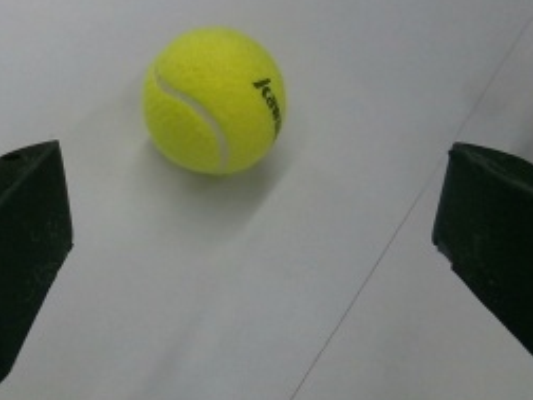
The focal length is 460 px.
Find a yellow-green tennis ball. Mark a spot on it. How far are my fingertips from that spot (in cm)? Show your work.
Where the fingertips would meet: pixel (244, 187), depth ~ 10.8 cm
Yellow-green tennis ball: pixel (212, 85), depth ~ 18.4 cm
Forward = object depth - fingertip depth = 18.4 - 10.8 = 7.6 cm
Right of the fingertips ~ -0.9 cm
Down from the fingertips ~ -4.4 cm
Straight-line distance = sqrt(forward**2 + right**2 + down**2) = sqrt(7.6**2 + (-0.9)**2 + (-4.4)**2) = 8.8 cm
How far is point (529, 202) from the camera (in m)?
0.076
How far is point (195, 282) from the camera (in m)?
0.201
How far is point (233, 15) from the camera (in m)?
0.302
